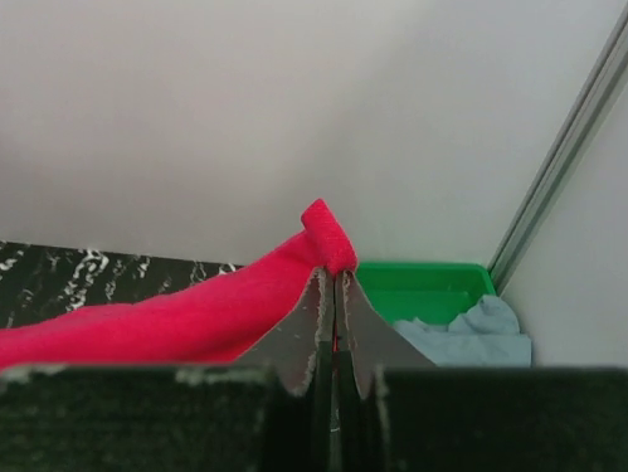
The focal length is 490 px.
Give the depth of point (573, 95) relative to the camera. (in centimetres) 56.2 centimetres.
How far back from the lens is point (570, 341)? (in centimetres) 58.8 centimetres.
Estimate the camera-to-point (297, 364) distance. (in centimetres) 8.1 centimetres.
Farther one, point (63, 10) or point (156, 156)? Point (156, 156).
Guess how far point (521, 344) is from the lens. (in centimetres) 66.9 centimetres.
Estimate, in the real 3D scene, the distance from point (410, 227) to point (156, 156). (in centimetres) 38.1 centimetres.
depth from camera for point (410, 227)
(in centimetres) 75.0 centimetres.
